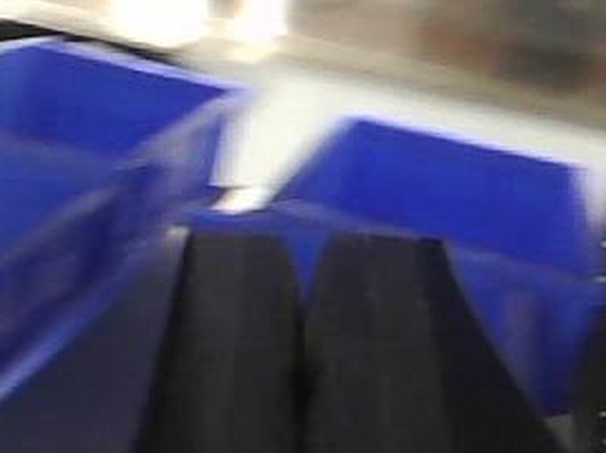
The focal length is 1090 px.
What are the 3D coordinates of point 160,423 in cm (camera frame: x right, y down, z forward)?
(-1.1, 1.5, 8.8)

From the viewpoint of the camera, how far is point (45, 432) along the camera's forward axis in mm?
80

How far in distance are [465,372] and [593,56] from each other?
1.224ft

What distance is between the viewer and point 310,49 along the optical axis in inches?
18.09

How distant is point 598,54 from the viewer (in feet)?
1.459

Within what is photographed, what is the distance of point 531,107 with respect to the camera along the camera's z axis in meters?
0.451

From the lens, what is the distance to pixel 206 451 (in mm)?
87

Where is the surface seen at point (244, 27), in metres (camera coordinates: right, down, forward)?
(-0.025, -0.086, 0.466)

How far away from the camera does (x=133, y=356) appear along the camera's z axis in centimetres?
9.3

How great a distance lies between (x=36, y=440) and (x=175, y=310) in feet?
0.089

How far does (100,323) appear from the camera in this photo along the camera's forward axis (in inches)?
3.95

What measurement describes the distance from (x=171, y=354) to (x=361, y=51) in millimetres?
369

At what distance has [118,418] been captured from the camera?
0.270 ft

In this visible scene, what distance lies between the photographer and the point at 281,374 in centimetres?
9.8

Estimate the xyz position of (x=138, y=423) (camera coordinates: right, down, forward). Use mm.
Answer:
(-12, 14, 82)

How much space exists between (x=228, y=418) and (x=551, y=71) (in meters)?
0.380
